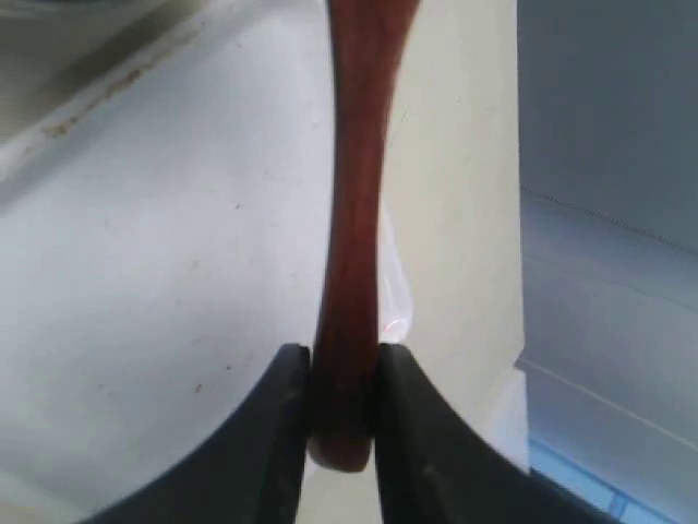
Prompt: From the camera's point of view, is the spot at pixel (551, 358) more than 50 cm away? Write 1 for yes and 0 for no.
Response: 1

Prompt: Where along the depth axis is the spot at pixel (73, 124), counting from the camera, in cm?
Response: Its depth is about 14.9 cm.

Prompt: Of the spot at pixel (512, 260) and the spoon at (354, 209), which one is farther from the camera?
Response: The spot at pixel (512, 260) is farther.

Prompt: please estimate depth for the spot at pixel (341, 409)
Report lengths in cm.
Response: About 10.8 cm.

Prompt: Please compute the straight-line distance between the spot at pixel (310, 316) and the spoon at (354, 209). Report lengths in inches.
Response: That's roughly 7.5 in.

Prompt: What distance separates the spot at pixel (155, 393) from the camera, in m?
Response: Looks like 0.217 m.

